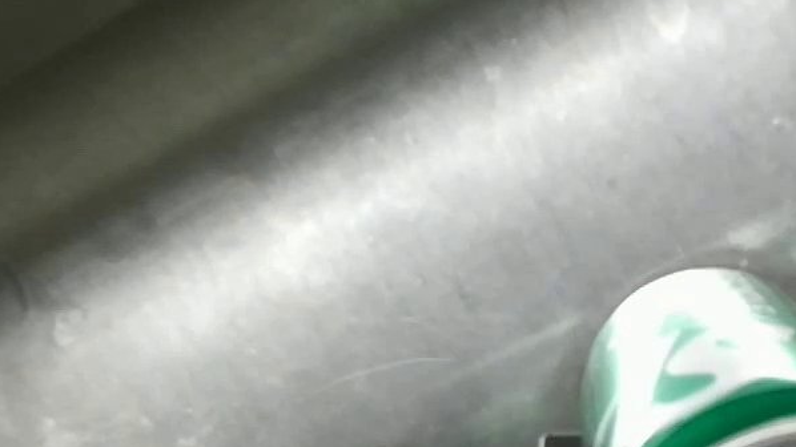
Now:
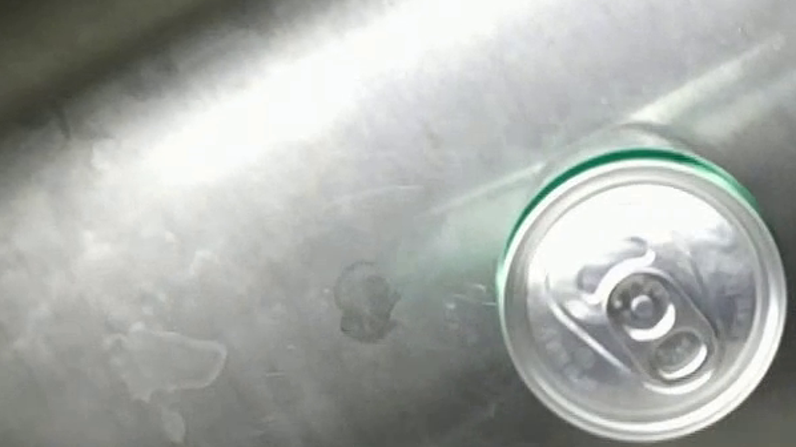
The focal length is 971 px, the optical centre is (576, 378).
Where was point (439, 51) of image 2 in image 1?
[475, 195]
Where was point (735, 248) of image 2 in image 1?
moved
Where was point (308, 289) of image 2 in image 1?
out of view
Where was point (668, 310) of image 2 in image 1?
moved
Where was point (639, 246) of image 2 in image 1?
moved
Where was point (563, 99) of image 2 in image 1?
[629, 249]
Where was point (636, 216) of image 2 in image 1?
moved
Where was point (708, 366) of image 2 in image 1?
moved
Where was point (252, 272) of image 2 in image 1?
out of view
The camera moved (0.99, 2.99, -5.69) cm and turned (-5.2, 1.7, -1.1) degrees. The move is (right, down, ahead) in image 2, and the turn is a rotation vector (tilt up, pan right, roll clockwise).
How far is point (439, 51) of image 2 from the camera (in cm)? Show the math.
In image 1: (475, 195)
Lens distortion: small
With the camera's turn undone = (475, 195) rotated by (5.2, -1.7, 1.1) degrees = (448, 99)
Parallax in y = 99 − 51 = 48 px
Pixels from centre = 99 − 378 = -279 px
Depth = (focal length × move down − pixels from centre × move ahead) ÷ parallax = (971 × 2.99 − (-279) × (-5.69)) ÷ 48 = (2903.29 − 1587.51) ÷ 48 = 1315.78 ÷ 48 = 27.4 cm
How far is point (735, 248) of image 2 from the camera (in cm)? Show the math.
In image 1: it moved, so can't triangulate
Depth by eye ≈ 26.3 cm
